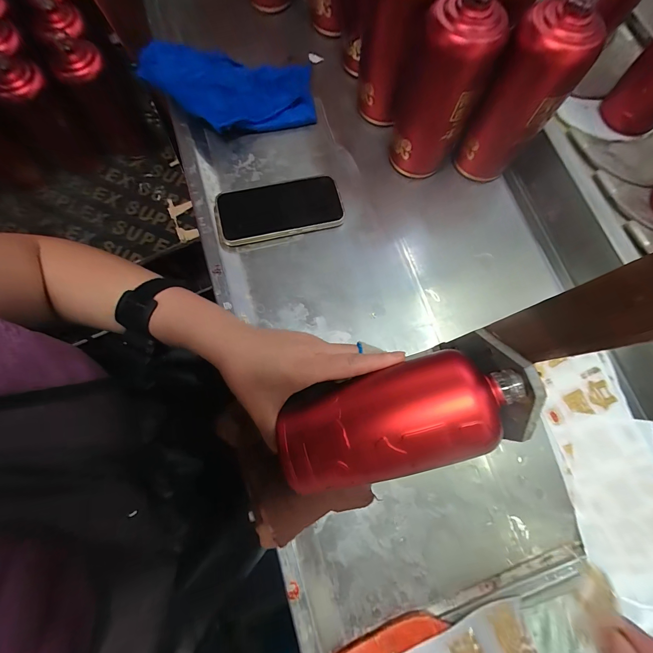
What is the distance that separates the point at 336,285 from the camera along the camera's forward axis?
37.9 centimetres

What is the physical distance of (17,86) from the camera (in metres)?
0.430

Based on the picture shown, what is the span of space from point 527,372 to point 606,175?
0.348 metres

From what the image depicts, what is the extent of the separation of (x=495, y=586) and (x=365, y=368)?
26.6 cm

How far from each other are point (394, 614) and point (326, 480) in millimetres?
183

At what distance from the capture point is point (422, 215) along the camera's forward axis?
16.55 inches

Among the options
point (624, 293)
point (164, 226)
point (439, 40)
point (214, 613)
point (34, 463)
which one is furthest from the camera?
point (164, 226)

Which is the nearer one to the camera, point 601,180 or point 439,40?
point 439,40

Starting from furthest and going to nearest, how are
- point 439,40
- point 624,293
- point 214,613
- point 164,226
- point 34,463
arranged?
1. point 164,226
2. point 214,613
3. point 439,40
4. point 34,463
5. point 624,293

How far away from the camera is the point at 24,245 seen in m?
0.283

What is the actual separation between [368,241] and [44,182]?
610 millimetres

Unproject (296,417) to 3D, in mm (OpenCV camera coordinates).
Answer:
(-25, 75, 253)

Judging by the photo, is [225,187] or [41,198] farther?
[41,198]

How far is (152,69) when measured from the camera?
0.400 metres

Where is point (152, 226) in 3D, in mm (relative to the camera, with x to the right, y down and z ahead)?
(-316, -182, 553)

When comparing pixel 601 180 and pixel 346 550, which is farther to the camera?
pixel 601 180

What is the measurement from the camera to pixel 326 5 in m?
0.436

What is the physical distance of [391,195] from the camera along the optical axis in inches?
16.59

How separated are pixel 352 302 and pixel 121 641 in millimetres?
324

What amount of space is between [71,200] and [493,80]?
70.3 centimetres

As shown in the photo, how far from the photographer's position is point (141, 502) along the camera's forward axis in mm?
231

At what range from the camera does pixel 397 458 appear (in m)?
0.220

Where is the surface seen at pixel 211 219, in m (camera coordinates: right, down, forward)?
(-0.143, -0.133, 0.380)
